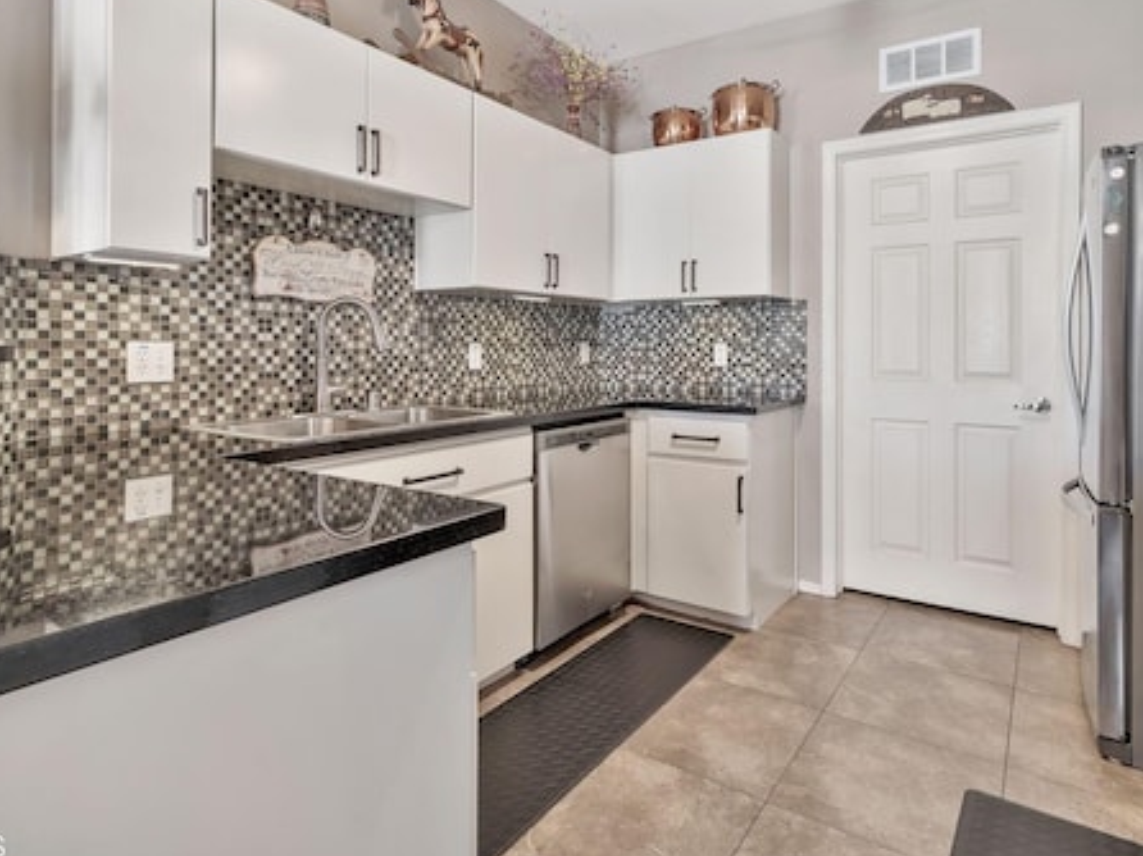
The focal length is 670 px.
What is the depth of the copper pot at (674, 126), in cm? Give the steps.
Edge pixels: (651, 126), (703, 126)
True size: about 25.5 cm
Size in the image = 703 - 651 = 52 px
Depth = focal length * true size / size in the image = 670 * 25.5 / 52 = 328.6 cm
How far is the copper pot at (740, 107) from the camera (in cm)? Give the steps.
Edge pixels: (710, 107), (779, 107)
True size: about 32.0 cm
Size in the image = 779 - 710 = 69 px
Depth = focal length * true size / size in the image = 670 * 32.0 / 69 = 310.7 cm
